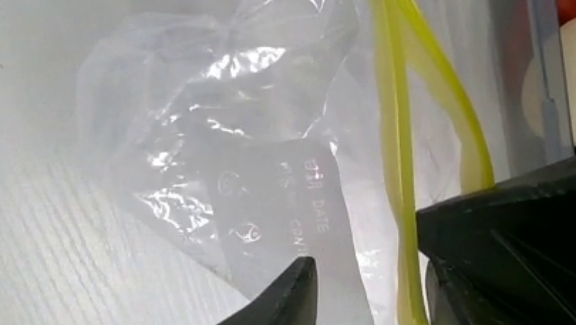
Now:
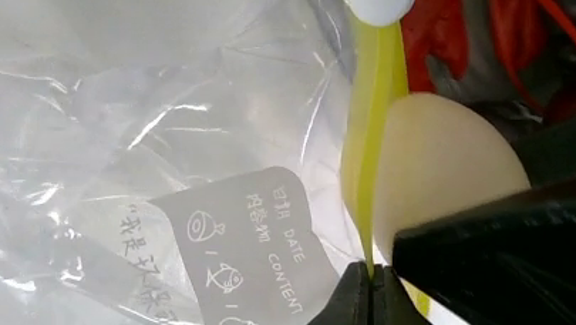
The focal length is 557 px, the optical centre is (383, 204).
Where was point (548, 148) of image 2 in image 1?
moved
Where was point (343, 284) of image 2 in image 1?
on the gripper
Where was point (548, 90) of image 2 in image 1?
out of view
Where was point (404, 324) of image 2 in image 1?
on the gripper
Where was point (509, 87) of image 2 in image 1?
out of view
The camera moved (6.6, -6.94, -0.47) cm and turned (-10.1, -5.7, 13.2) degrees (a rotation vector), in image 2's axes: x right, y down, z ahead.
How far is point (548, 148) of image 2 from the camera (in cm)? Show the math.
In image 1: it moved, so can't triangulate
Depth by eye ≈ 15.6 cm
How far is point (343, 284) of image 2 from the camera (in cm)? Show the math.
In image 1: it moves with the camera, so can't triangulate
Depth by eye ≈ 12.4 cm
